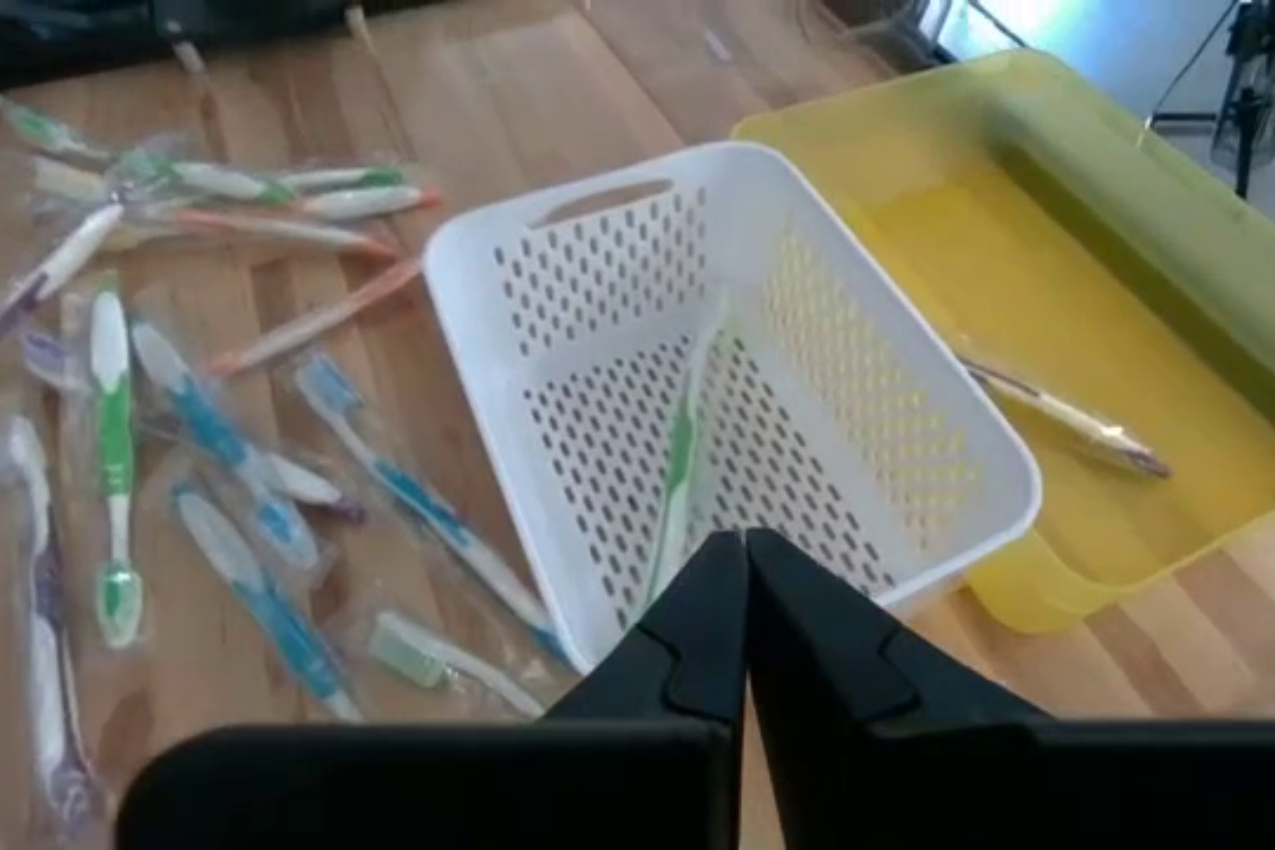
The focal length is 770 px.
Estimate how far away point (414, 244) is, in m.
0.40
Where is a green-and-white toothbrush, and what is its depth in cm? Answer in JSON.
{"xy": [123, 591], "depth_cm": 28.3}
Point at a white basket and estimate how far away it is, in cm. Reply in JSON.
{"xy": [862, 456], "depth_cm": 31.2}
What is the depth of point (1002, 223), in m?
0.41
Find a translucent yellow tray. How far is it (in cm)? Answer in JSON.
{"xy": [1087, 263], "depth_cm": 39.3}
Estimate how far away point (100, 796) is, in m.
0.25
